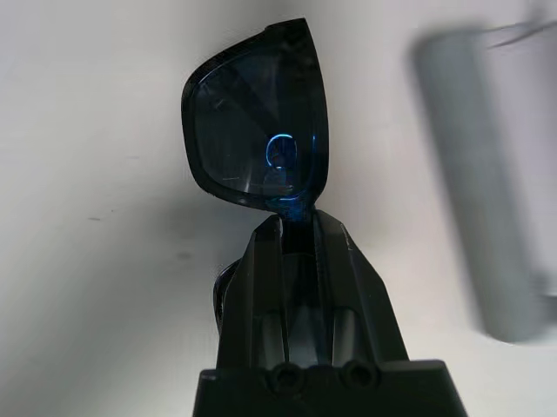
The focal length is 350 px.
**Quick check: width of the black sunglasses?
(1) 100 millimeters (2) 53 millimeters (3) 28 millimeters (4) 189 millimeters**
(2) 53 millimeters

